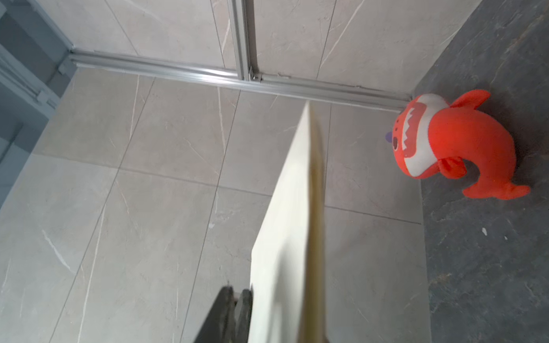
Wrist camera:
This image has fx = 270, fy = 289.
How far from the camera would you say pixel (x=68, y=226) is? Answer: Approx. 0.603 meters
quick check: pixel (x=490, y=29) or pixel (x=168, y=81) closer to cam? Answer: Pixel (x=490, y=29)
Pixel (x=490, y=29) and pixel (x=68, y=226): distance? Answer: Approx. 0.884 meters
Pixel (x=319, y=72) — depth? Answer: Approx. 0.672 meters
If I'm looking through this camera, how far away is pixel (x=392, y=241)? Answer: Approx. 0.599 meters
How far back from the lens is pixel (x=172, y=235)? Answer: Approx. 0.598 meters
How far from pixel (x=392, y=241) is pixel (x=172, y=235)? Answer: Approx. 0.483 meters
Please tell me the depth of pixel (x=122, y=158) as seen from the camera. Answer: Approx. 0.658 meters
